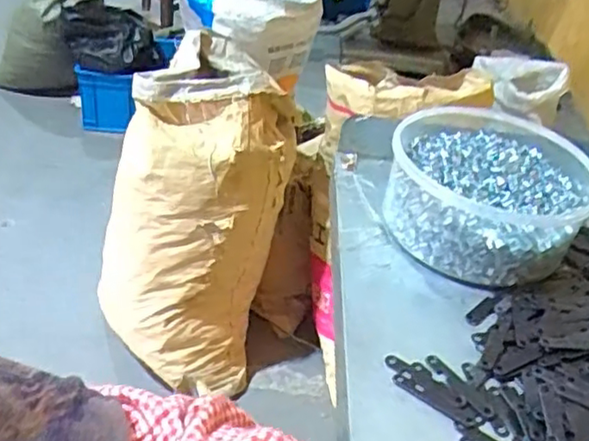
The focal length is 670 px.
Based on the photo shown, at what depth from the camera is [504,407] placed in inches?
15.25

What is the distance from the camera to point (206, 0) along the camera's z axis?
5.094ft

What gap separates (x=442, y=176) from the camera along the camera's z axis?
1.642 ft

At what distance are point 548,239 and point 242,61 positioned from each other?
1.008 metres

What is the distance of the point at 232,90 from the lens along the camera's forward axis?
1.195 m

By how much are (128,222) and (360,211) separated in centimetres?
86.3

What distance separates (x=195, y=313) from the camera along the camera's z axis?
1314 mm

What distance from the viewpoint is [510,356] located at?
418 millimetres

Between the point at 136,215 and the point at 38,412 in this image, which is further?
the point at 136,215

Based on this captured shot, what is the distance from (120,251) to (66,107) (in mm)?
1249

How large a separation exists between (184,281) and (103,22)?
4.403ft

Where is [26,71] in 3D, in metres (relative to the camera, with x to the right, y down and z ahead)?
(-0.904, -0.504, 2.241)

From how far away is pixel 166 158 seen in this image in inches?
45.90

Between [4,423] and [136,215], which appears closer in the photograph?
[4,423]

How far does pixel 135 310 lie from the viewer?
1312mm

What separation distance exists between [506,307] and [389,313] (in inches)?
3.36

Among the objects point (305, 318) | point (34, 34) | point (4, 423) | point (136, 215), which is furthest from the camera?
point (34, 34)

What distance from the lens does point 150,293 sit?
1278 millimetres

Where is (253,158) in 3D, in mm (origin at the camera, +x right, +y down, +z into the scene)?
(-74, -112, 1196)

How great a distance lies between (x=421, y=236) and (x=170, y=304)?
2.861 ft

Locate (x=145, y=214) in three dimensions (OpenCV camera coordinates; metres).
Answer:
(-0.277, -0.012, 1.239)

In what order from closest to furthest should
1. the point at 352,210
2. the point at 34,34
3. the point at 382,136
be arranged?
the point at 352,210 < the point at 382,136 < the point at 34,34

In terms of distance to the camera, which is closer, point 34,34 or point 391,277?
point 391,277
